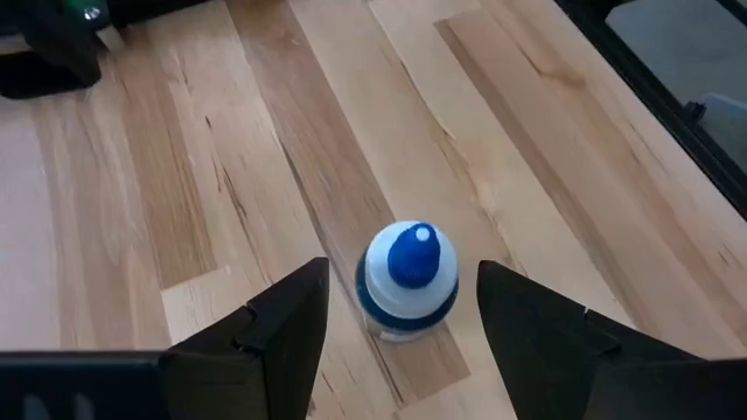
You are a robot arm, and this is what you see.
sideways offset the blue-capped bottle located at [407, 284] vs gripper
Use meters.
left 0.002 meters
